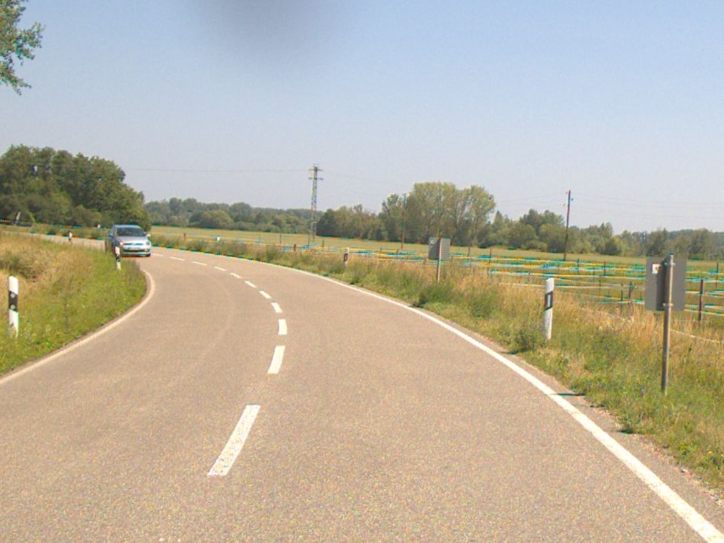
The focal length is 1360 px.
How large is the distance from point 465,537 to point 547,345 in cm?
1152

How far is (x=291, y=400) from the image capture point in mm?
12952

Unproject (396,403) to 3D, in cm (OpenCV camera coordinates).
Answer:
(32, 117, 1257)

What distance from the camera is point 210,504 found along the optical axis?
318 inches

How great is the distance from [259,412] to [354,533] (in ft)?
16.6

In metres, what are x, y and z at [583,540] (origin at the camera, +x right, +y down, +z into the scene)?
(1.13, 1.31, 6.88)

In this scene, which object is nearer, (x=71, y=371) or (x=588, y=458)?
(x=588, y=458)

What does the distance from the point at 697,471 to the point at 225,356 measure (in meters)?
9.69

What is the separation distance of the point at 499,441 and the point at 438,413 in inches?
61.8

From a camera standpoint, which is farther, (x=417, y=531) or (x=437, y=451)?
(x=437, y=451)

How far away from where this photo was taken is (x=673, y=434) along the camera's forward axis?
1019 cm

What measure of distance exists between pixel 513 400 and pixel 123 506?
5547 mm

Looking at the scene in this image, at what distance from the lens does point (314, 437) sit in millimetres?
10611

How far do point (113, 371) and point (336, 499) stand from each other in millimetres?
8525

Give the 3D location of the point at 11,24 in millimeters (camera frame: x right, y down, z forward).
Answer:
(-12783, -8664, 51281)

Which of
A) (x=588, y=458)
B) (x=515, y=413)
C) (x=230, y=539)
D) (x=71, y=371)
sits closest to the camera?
(x=230, y=539)

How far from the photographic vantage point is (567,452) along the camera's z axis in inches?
384

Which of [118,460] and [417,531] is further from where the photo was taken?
[118,460]

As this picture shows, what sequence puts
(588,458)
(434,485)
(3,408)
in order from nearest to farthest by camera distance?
(434,485), (588,458), (3,408)

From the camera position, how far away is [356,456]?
955 cm

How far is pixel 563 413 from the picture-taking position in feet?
38.8

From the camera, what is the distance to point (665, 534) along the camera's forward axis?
22.9 feet

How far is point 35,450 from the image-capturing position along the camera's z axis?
33.6ft
